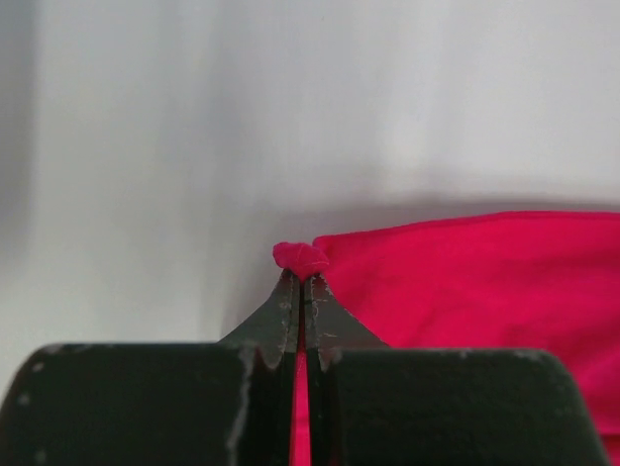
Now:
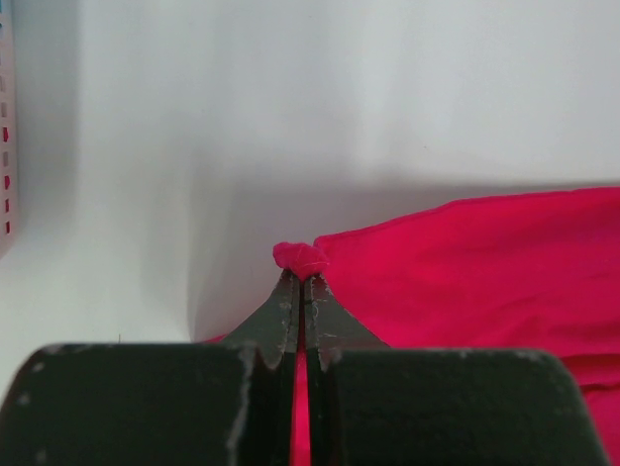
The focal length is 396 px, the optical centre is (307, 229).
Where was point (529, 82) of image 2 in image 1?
[583, 113]
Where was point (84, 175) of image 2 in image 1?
[37, 198]
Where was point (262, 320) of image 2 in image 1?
on the gripper
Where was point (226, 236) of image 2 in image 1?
[208, 277]
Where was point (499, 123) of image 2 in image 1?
[542, 161]
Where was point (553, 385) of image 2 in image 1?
on the gripper
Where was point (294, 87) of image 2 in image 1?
[298, 105]
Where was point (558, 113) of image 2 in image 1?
[614, 152]
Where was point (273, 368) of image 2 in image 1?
on the gripper
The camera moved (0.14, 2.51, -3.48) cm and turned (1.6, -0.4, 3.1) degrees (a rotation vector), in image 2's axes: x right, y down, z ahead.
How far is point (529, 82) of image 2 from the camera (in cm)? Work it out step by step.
Same point in image 1: (583, 113)
Lens distortion: small
With the camera's turn undone = (583, 113) rotated by (-1.6, 0.4, -3.1) degrees = (578, 110)
Disparity in x = 578 - 529 = 49 px
Pixels from centre = 578 - 307 = 271 px
Depth = (focal length × move right - pixels from centre × move ahead) / disparity = (396 × 0.14 - 271 × (-3.48)) / 49 = (55.44 - (-943.08)) / 49 = 998.52 / 49 = 20.4 cm
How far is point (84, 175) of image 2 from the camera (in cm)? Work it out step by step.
Same point in image 1: (37, 198)
Lens distortion: small
With the camera's turn undone = (37, 198) rotated by (-1.6, 0.4, -3.1) degrees = (40, 224)
Disparity in y = 224 - 175 = 49 px
Pixels from centre = 224 - 229 = -5 px
Depth = (focal length × move down - pixels from centre × move ahead) / disparity = (396 × 2.51 - (-5) × (-3.48)) / 49 = (993.96 - 17.4) / 49 = 976.56 / 49 = 19.9 cm
